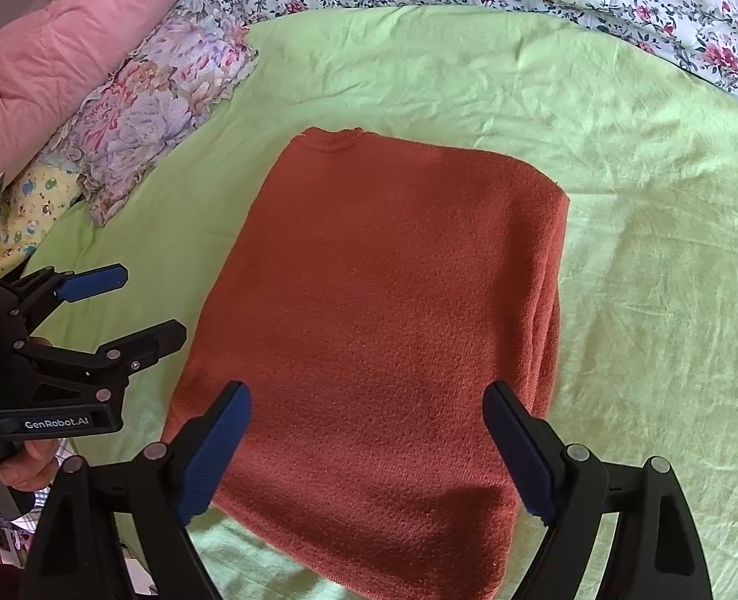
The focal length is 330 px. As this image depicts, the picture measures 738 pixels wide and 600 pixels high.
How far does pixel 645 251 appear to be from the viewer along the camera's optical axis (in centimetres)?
17.5

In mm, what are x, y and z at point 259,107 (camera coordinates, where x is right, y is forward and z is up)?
(-158, 397, 278)

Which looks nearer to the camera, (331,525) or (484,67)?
(331,525)

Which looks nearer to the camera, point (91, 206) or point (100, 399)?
point (100, 399)

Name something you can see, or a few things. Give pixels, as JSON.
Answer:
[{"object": "yellow printed cloth", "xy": [29, 210]}, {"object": "pink pillow", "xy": [50, 51]}]

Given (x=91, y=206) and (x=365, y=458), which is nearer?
(x=365, y=458)

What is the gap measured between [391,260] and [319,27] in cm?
40.3

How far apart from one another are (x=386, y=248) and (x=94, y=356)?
0.17 meters

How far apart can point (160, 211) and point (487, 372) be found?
0.43 metres

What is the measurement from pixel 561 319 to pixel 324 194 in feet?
0.61

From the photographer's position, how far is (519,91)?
0.815 feet

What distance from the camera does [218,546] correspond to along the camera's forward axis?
6.75 inches

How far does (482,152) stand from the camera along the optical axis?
0.20 meters

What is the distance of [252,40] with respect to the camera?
0.41 metres

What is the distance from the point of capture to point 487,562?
0.347ft

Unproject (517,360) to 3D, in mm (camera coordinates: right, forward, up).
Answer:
(72, 146, -29)

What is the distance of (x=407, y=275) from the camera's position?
0.18 metres

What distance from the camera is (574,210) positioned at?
21.0 cm
